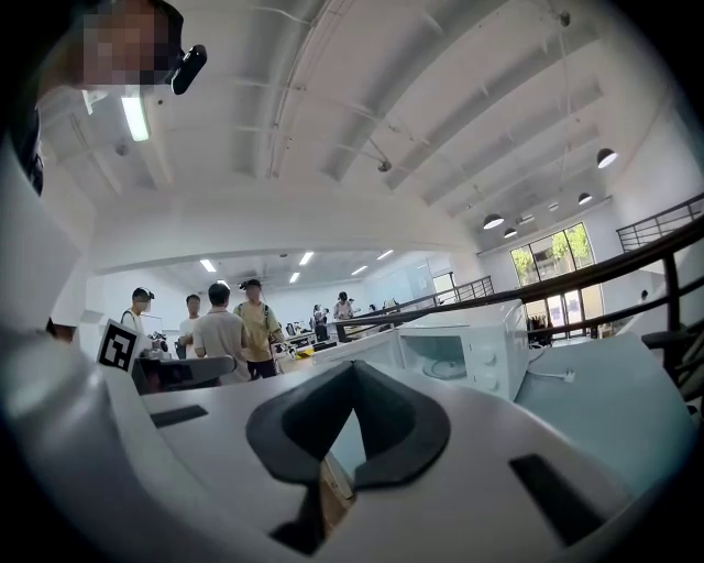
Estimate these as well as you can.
How far away from the viewer does the spot at (231,241) sit in metres?
1.86
How far away from the viewer does the spot at (257,189) sit in metres?
2.18
How far away from the viewer does the spot at (393,195) sit in metres?
3.80
How far away from the viewer does the spot at (419,258) sit in metres?
5.49
How far away from the viewer does the spot at (433,355) sit in metres?
0.73
How far away from the viewer does the spot at (459,203) sit in metres?
4.66
